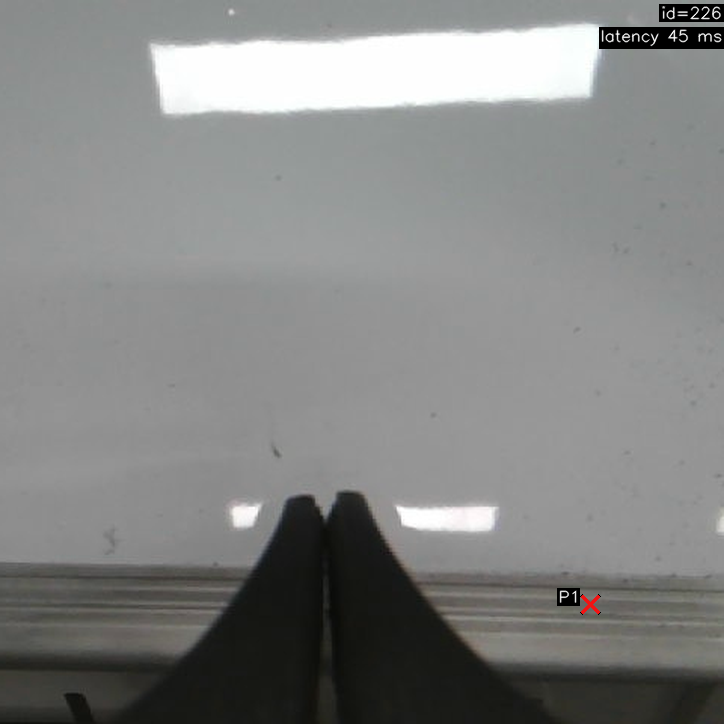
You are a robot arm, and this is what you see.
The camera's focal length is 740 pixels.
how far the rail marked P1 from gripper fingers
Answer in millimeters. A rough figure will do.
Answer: 78
